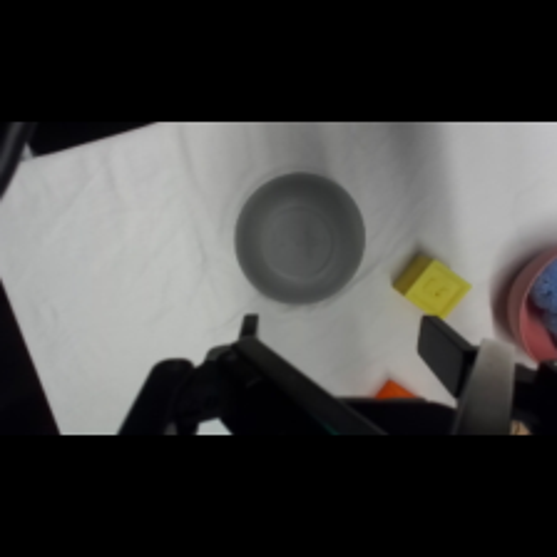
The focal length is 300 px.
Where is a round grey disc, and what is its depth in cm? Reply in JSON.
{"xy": [299, 237], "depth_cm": 34.6}
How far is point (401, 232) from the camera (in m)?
0.394
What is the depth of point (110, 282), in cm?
43.6
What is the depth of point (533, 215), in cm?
37.8
